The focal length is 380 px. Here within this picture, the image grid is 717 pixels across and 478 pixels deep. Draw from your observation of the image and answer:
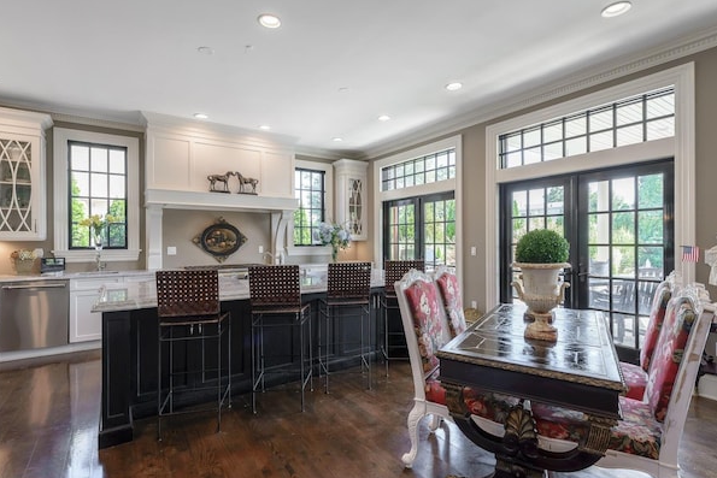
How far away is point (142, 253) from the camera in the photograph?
541cm

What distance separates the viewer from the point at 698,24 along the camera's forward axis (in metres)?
3.03

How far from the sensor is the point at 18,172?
454cm

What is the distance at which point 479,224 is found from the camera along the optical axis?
5044mm

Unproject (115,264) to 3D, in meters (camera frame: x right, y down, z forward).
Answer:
(-3.38, 0.35, 5.24)

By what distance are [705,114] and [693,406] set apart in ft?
7.74

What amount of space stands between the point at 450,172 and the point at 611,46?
8.22 feet

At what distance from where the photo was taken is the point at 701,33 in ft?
10.2

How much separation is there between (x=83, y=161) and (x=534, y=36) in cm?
558

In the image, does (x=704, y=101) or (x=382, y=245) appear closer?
(x=704, y=101)

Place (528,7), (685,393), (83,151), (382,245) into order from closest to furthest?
(685,393) < (528,7) < (83,151) < (382,245)

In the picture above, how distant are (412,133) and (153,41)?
3.80 m

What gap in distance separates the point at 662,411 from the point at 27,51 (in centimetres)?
521

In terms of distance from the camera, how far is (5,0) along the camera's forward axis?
2.70 metres

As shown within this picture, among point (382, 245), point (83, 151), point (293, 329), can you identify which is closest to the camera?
point (293, 329)

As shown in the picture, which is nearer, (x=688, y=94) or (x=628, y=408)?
(x=628, y=408)

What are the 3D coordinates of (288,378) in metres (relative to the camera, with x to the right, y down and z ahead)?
(-0.65, 1.30, 3.50)

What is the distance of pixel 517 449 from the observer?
1.66 m

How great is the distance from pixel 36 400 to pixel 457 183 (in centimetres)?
511

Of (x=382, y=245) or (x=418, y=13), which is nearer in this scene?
(x=418, y=13)

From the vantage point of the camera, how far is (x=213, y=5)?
2766 millimetres

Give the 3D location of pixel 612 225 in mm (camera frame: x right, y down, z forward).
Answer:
(2538, -131, 3766)

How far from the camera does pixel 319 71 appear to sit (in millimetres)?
3873
